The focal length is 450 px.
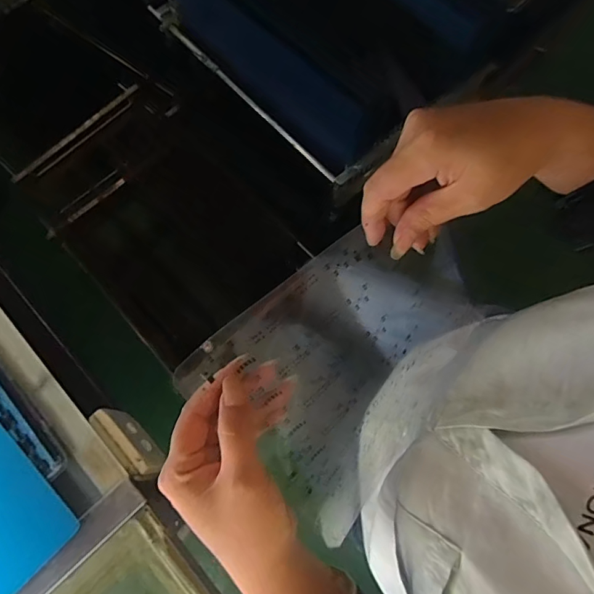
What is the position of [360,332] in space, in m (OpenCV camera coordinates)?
(0.094, 0.053, 0.676)

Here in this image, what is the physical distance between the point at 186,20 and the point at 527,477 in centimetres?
103.1

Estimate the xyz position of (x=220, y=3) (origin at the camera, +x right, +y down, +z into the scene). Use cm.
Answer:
(-13.2, -50.9, 78.4)

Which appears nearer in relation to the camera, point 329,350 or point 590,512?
point 590,512

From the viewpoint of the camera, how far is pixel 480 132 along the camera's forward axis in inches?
10.35

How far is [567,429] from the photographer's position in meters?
0.23

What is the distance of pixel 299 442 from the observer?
31.4 cm

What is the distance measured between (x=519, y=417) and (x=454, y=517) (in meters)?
0.07

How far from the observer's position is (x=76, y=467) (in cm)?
44.1

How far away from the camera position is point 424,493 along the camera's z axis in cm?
27.9

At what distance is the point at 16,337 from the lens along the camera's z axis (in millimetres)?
488

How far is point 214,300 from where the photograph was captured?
1100 millimetres

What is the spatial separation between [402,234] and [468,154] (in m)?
0.06

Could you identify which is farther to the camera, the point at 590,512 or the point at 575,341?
the point at 575,341

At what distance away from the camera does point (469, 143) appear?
262 mm

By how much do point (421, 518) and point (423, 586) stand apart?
0.113ft

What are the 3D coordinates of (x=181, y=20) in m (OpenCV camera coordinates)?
(-0.240, -0.575, 0.941)

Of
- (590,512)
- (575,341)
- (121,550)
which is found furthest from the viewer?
(121,550)

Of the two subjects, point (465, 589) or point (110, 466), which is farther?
point (110, 466)

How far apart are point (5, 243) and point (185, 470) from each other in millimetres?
679

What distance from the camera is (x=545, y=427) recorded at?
24.2 cm

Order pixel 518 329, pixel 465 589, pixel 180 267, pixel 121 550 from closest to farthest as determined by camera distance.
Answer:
pixel 465 589 < pixel 518 329 < pixel 121 550 < pixel 180 267

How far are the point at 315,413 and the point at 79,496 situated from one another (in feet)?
0.89
